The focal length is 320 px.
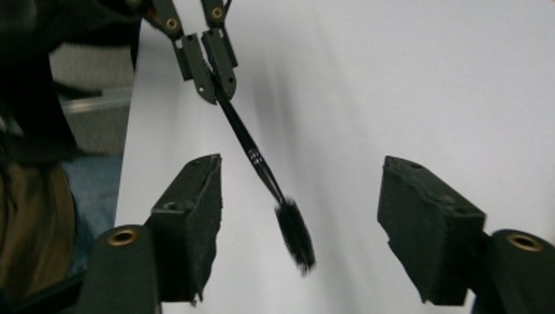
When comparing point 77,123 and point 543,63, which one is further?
point 77,123

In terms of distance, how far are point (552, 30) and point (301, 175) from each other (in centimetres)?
33.7

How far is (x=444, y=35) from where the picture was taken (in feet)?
1.184

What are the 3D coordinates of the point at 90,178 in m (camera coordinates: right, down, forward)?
(-0.210, 0.024, 0.351)

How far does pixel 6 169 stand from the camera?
0.950ft

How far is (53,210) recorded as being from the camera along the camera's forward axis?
0.301 metres

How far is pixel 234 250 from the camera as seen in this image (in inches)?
9.04

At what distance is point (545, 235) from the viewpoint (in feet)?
0.737

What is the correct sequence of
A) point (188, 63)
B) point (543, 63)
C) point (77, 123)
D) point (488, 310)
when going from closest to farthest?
point (488, 310), point (188, 63), point (543, 63), point (77, 123)

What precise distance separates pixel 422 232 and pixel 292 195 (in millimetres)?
177

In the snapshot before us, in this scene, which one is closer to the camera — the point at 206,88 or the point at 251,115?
the point at 206,88

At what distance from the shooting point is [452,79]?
0.319m

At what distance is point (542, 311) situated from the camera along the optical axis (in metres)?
0.050

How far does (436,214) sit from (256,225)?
18.0 cm

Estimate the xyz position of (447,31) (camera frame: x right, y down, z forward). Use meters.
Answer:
(0.193, -0.143, 0.365)

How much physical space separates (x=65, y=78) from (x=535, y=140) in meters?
1.602

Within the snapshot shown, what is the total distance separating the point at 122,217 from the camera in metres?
0.247

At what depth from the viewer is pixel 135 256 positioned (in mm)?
60

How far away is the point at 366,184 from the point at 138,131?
0.695ft

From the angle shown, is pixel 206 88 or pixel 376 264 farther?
pixel 376 264

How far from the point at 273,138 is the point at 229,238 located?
9.8 cm

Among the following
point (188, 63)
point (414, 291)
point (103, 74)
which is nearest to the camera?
point (188, 63)

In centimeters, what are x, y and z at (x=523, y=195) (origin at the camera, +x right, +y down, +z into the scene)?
(18.5, 2.9, 24.3)
